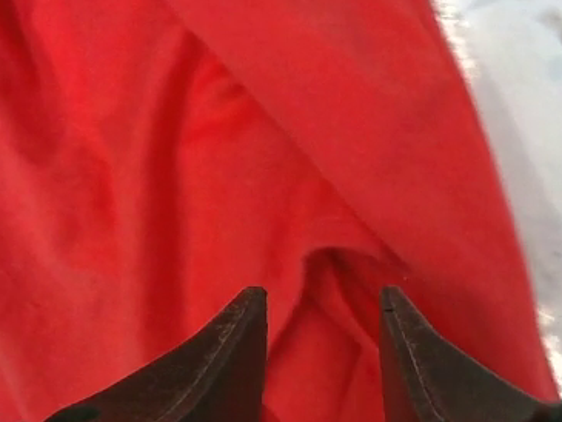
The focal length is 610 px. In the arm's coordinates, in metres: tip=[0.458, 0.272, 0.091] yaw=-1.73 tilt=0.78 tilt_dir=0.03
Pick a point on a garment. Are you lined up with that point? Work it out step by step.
Garment: at (157, 157)
Where the gripper would land if lowered straight down: (357, 265)
Error right in the image ≈ -0.068 m
Error up in the image ≈ 0.037 m
Image right, in the arm's axes = (cos(yaw), sin(yaw)) = (cos(-1.73), sin(-1.73)) = (-0.159, -0.987)
Image up, in the arm's axes = (-sin(yaw), cos(yaw)) = (0.987, -0.159)
Move = error right * image right + error up * image up = -0.068 * (-0.159, -0.987) + 0.037 * (0.987, -0.159) = (0.047, 0.061) m
Goal = tip + move = (0.458, 0.272) + (0.047, 0.061) = (0.505, 0.333) m
Distance to move = sqrt(0.047^2 + 0.061^2) = 0.077 m
Lined up (within 0.02 m)? 0.077 >= 0.02, so no
